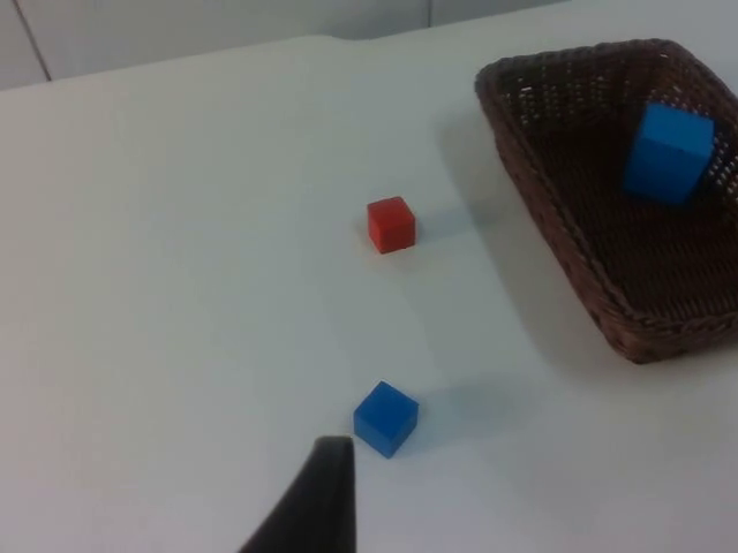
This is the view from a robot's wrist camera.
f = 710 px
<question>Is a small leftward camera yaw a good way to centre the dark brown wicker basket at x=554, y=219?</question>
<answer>no</answer>
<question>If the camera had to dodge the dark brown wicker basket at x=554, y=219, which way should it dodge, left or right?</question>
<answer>left</answer>
